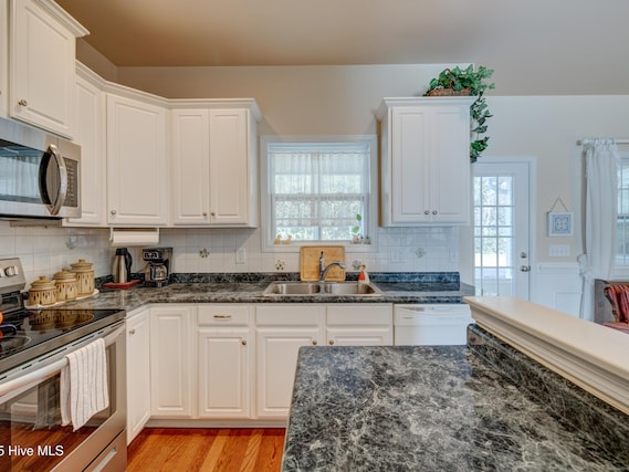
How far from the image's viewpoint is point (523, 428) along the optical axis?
0.68 m

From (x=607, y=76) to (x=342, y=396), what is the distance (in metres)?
3.93

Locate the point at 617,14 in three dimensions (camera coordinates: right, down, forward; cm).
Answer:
(215, -157, 209)

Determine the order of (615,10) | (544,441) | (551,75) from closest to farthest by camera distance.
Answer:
(544,441), (615,10), (551,75)

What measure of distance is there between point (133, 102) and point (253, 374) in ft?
7.09

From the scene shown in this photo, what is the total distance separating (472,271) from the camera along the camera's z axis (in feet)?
9.11

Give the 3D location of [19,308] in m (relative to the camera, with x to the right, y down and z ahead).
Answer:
(-1.57, 0.39, 1.62)

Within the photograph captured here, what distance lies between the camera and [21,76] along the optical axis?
55.5 inches

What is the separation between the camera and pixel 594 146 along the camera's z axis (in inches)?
123

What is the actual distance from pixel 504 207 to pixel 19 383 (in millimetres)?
3794

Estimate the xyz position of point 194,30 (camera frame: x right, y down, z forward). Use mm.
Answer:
(-894, -1532, 2238)

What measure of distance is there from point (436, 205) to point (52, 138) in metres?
2.48

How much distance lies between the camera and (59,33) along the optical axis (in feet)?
5.33

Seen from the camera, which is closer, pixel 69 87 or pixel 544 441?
pixel 544 441

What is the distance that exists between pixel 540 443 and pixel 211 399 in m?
2.04

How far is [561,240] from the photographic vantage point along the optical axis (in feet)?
10.4

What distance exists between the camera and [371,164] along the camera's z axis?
2.74 m

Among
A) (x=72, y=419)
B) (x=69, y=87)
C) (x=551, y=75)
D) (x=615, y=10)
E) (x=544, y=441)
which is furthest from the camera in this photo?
(x=551, y=75)

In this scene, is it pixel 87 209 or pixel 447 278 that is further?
pixel 447 278

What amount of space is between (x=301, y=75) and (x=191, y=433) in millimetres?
3022

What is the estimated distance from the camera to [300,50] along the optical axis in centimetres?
248

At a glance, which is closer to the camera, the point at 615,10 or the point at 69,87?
the point at 69,87

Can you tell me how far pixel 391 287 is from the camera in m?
2.42
